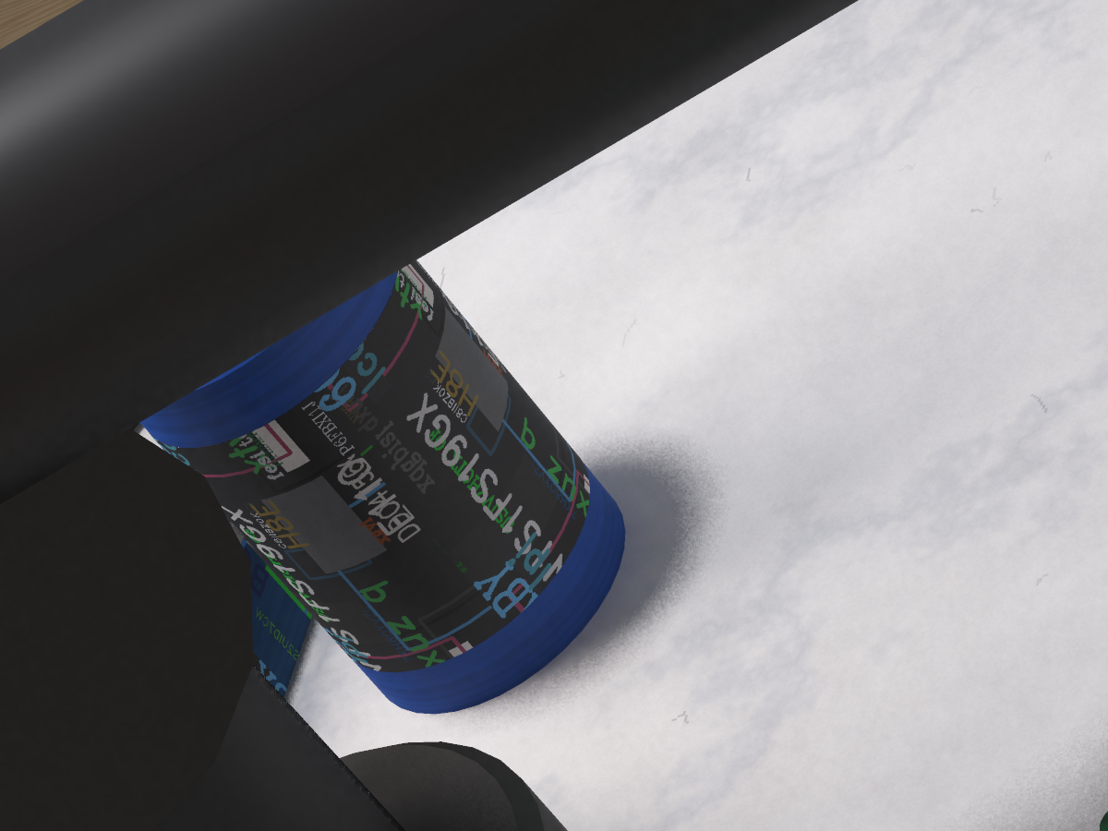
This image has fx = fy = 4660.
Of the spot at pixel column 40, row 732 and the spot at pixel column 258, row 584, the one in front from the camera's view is the spot at pixel column 40, row 732.
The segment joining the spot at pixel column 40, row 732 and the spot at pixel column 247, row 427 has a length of 149 millimetres.
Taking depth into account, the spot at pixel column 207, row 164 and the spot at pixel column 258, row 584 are 311 millimetres apart.
